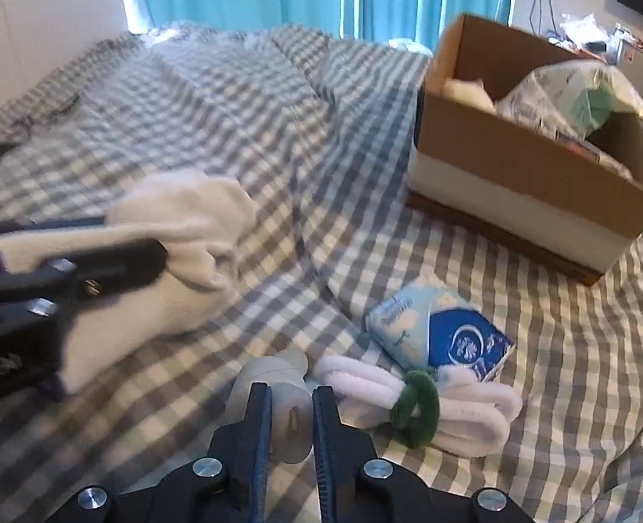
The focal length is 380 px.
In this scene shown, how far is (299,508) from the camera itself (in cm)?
12.2

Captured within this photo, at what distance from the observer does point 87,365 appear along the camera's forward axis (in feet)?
0.348

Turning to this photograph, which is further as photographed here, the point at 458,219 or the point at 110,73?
the point at 110,73

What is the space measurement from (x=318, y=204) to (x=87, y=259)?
201 millimetres

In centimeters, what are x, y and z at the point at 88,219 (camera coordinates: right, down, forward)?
(-9.6, -1.9, 13.3)

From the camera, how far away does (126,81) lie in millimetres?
334

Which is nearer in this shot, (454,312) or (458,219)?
(454,312)

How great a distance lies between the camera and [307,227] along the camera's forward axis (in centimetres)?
26.8

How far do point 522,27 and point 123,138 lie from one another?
2123 mm

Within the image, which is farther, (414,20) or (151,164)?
(414,20)

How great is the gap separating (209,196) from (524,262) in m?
0.231

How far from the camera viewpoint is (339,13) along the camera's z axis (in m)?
1.788

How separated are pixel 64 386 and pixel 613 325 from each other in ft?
1.053

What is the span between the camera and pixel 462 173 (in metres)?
0.240

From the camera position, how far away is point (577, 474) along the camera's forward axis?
0.450 feet

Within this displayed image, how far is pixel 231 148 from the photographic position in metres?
0.294

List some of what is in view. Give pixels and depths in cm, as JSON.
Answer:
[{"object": "tissue pack", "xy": [437, 337], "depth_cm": 18.9}, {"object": "pale rolled sock", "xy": [285, 407], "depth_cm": 11.3}]

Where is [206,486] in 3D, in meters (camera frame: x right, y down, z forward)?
(-0.023, 0.046, 0.064)
